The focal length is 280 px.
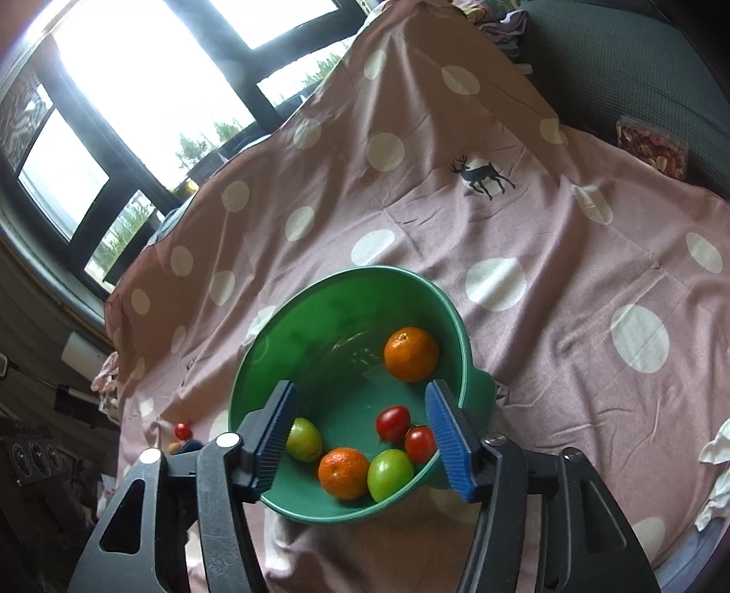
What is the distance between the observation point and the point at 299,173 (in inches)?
19.12

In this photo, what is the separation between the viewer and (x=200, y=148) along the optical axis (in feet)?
3.132

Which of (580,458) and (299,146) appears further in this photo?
(299,146)

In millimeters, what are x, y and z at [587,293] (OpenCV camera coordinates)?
(210, -19, 203)

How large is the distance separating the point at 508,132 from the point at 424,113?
0.448 feet

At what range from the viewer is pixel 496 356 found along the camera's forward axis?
21.1 centimetres

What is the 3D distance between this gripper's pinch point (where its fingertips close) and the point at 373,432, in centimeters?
12.0

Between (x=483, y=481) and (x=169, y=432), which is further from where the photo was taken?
(x=169, y=432)

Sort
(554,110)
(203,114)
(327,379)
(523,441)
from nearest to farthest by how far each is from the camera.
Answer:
(523,441)
(327,379)
(554,110)
(203,114)

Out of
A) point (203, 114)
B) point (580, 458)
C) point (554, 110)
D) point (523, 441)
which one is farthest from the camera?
point (203, 114)

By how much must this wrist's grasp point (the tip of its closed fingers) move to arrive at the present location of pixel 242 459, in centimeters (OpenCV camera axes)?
(-3.8, 0.8, -5.8)

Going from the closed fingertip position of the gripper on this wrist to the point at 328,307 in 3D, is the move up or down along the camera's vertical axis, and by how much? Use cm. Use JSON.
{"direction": "up", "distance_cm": 4.2}

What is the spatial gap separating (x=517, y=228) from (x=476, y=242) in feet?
0.191

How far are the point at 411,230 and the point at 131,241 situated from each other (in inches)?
54.54

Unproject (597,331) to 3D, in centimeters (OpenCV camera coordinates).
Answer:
(20.1, 1.6, 18.1)

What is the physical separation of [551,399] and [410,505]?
0.133 metres

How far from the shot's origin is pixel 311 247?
0.456m

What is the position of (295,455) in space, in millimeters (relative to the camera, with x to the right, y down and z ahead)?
(-60, 125, 222)

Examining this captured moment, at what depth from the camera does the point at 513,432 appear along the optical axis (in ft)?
0.560

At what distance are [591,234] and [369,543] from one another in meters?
0.376

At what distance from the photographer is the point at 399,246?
34.5 cm

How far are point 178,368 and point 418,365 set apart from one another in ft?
1.663

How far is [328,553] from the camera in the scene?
157mm

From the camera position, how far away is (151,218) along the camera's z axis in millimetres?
994

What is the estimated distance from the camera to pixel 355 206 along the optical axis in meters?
0.449

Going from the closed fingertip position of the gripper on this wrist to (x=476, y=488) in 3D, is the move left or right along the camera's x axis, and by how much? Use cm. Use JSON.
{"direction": "right", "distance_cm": 2.8}

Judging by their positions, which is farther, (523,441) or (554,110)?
(554,110)
